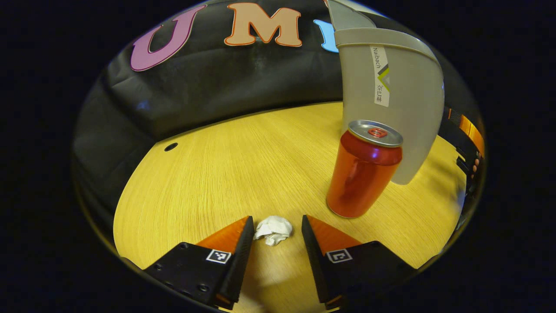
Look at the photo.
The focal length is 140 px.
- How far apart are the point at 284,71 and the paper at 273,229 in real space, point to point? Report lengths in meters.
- 0.539 meters
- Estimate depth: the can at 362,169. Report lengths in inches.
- 3.6 inches
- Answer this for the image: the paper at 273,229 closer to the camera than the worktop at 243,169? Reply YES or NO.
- YES
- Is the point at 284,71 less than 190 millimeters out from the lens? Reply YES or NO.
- NO
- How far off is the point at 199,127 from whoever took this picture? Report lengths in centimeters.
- 45.9 centimeters
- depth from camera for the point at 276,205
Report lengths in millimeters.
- 162 millimeters
